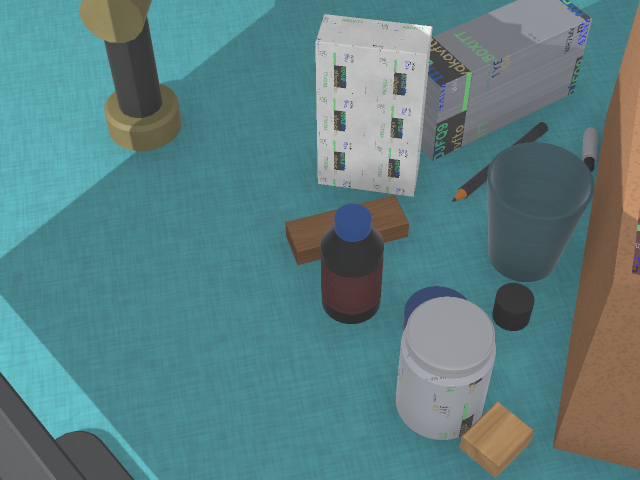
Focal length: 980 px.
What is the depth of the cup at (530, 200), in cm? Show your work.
Real size ≈ 12.4 cm
Edge pixels: (496, 269), (558, 146)
Size in the image = √((558 - 496)² + (269 - 146)²) = 138 px
Distance from the camera = focal length × real size / size in the image = 980 × 12.4 / 138 = 88.1 cm
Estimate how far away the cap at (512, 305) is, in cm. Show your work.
Real size ≈ 4.1 cm
Edge pixels: (507, 329), (518, 283)
Size in the image = √((518 - 507)² + (329 - 283)²) = 47 px
Distance from the camera = focal length × real size / size in the image = 980 × 4.1 / 47 = 85.5 cm
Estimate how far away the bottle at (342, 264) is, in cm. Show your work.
Real size ≈ 5.1 cm
Edge pixels: (321, 264), (382, 264)
Size in the image = 382 - 321 = 61 px
Distance from the camera = focal length × real size / size in the image = 980 × 5.1 / 61 = 81.9 cm
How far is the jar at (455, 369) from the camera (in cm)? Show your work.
Real size ≈ 6.8 cm
Edge pixels: (399, 363), (490, 373)
Size in the image = √((490 - 399)² + (373 - 363)²) = 92 px
Distance from the camera = focal length × real size / size in the image = 980 × 6.8 / 92 = 72.4 cm
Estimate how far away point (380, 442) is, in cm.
79.1
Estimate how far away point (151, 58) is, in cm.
94.5
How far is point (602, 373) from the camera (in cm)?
69.2
